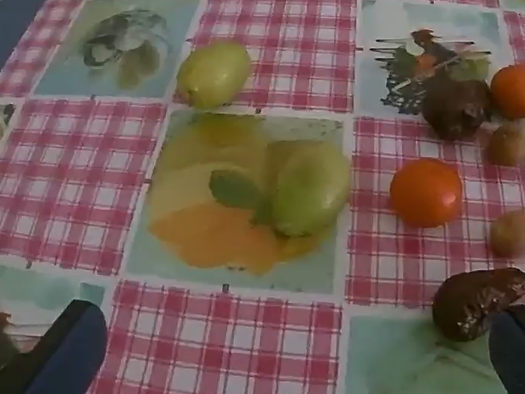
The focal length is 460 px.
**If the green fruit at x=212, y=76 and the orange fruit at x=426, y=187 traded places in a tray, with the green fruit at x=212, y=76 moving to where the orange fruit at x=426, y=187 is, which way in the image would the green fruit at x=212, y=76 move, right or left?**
Right.

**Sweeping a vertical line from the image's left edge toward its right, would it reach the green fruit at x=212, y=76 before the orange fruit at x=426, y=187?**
Yes.

